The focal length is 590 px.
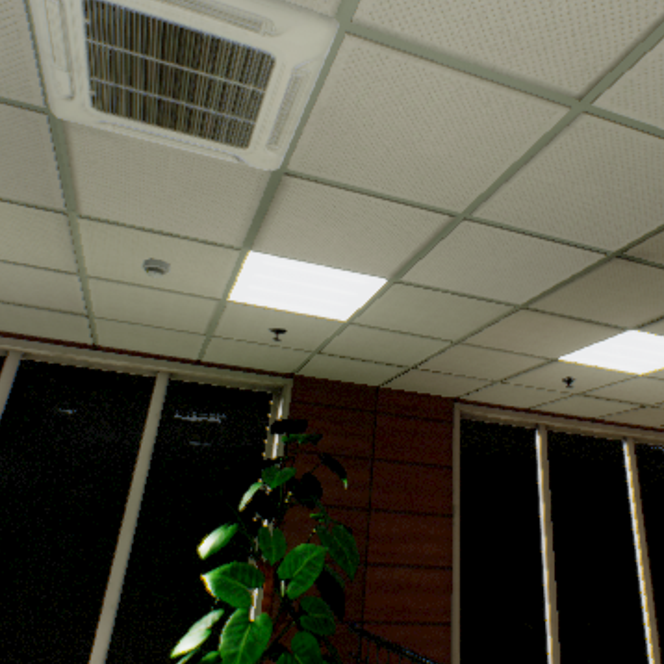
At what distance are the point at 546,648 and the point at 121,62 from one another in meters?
7.27

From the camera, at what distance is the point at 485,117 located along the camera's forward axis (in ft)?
7.50

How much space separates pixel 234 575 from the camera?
4.91m

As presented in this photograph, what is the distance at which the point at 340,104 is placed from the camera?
2.32 m

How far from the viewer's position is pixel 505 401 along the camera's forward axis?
720 cm

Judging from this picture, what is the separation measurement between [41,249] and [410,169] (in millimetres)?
2648

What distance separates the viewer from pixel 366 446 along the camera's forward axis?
680 cm

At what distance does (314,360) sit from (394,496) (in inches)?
71.0

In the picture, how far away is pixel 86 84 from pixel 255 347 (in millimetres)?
3751

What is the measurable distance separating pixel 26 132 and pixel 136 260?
1.40m

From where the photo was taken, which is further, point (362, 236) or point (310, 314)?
point (310, 314)

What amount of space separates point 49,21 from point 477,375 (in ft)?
16.7

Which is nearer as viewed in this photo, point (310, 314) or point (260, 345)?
point (310, 314)

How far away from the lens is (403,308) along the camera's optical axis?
4.50 m

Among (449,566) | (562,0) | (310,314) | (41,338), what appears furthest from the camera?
(449,566)

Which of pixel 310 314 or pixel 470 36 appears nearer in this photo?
pixel 470 36

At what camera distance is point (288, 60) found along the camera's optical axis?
2.03m

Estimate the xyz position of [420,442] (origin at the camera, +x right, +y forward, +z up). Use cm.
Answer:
(104, 699, -121)

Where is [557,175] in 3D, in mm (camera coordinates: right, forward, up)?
(1061, 2618, 737)

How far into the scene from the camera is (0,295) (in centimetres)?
506

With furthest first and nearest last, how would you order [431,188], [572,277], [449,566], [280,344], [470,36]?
[449,566] > [280,344] > [572,277] > [431,188] > [470,36]

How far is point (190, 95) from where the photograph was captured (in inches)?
90.1

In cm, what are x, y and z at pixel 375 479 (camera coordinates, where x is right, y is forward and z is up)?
(51, 674, -154)
